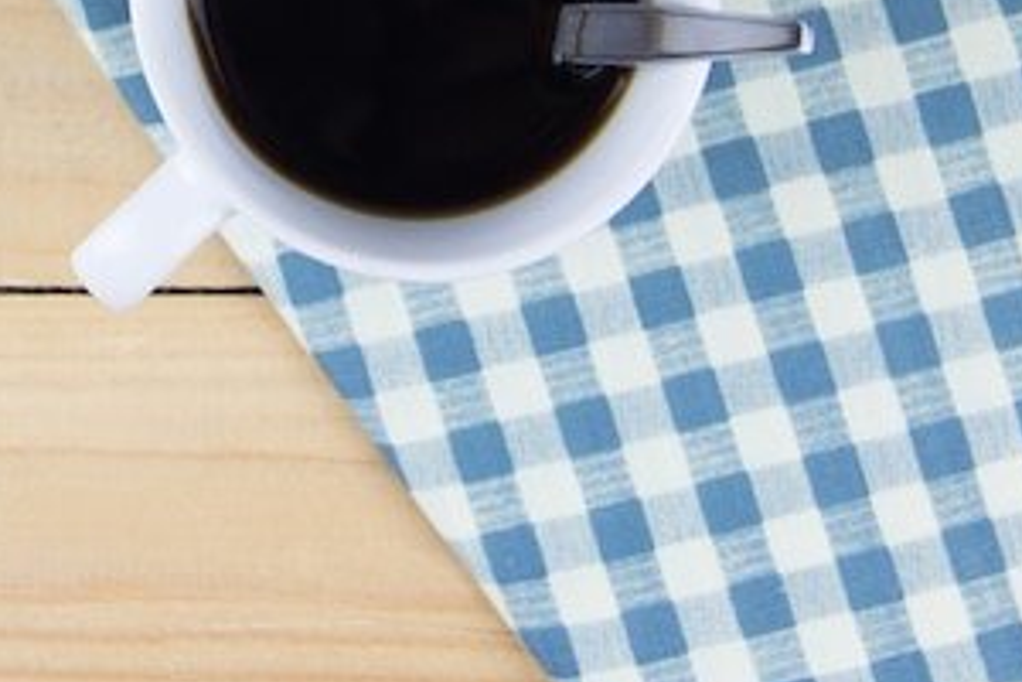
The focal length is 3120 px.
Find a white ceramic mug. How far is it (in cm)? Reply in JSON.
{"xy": [294, 206], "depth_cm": 45.0}
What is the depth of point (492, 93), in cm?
46.5
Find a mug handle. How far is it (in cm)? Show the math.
Position in the image: (151, 233)
Edges: (90, 291), (206, 182)
Span in pixels = sqrt((206 - 90)^2 + (291 - 182)^2) = 159 px
True span ≈ 2.3 cm
Distance = focal length * true span / span in pixels = 3120 * 2.3 / 159 = 45.1 cm
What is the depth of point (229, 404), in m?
0.529
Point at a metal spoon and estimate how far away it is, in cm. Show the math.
Position in the image: (669, 35)
Edges: (556, 35), (812, 35)
Span in pixels = 812 - 556 = 256 px
True span ≈ 3.6 cm
Distance = focal length * true span / span in pixels = 3120 * 3.6 / 256 = 43.9 cm
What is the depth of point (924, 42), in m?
0.503
